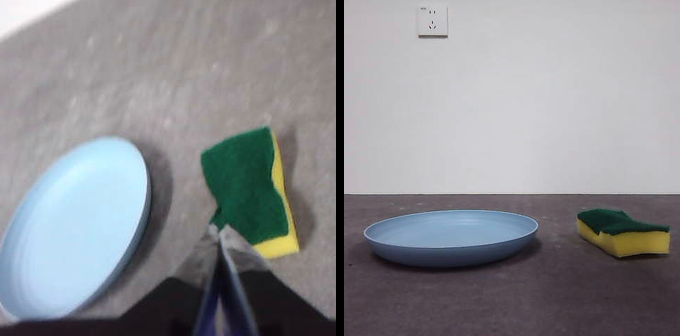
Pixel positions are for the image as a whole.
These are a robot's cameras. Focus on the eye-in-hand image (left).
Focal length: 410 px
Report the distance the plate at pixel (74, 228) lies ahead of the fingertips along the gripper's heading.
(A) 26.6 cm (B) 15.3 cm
A

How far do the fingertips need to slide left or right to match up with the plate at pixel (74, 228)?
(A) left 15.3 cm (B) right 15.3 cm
A

